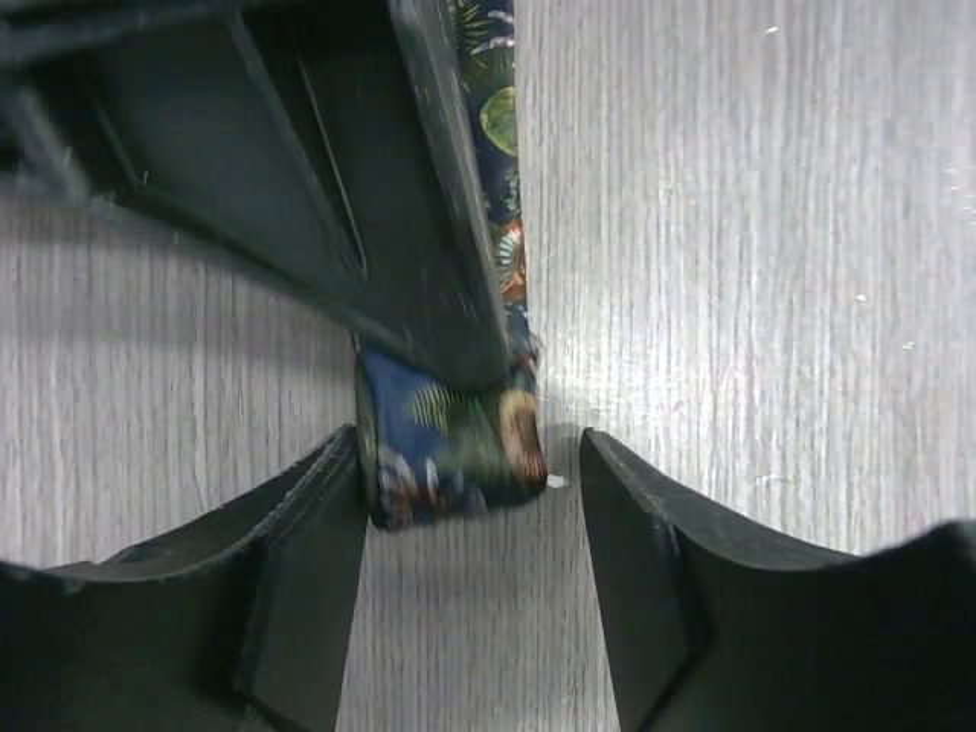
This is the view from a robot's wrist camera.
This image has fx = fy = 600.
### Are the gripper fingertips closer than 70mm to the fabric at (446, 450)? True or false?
true

